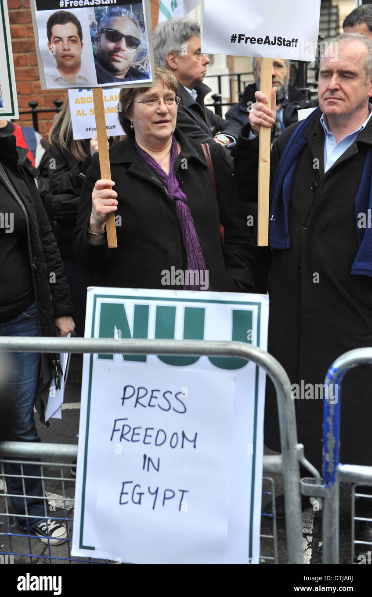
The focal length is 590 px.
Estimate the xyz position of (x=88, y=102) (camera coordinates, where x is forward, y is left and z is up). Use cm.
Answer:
(349, 58, 116)

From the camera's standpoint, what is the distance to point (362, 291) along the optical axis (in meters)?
2.58

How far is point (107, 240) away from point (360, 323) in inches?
45.7

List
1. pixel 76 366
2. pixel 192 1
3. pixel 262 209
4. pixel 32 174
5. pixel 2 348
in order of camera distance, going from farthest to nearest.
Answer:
1. pixel 76 366
2. pixel 192 1
3. pixel 32 174
4. pixel 262 209
5. pixel 2 348

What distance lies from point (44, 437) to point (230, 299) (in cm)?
280

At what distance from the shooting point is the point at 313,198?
263 cm

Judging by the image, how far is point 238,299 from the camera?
5.75 feet

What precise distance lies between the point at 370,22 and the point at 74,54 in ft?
8.48

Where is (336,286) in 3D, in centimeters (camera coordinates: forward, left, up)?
(259, -66, 5)

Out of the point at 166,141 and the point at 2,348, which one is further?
the point at 166,141

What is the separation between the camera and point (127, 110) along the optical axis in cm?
265

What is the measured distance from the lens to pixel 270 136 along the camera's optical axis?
2.42m

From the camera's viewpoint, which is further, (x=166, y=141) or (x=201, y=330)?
(x=166, y=141)

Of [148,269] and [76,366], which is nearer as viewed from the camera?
[148,269]

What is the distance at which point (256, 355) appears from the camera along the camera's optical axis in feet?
5.09

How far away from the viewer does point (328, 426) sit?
61.8 inches

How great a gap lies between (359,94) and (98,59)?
1102mm

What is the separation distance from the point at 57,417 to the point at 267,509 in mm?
1285

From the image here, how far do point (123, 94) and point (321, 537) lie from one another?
2334mm

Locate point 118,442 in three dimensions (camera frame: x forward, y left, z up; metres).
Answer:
(1.77, 0.20, -0.43)

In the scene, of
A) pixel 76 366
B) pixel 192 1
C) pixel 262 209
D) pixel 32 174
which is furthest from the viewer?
pixel 76 366

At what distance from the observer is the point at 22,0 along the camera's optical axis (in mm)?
5495

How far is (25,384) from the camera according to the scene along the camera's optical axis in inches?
113
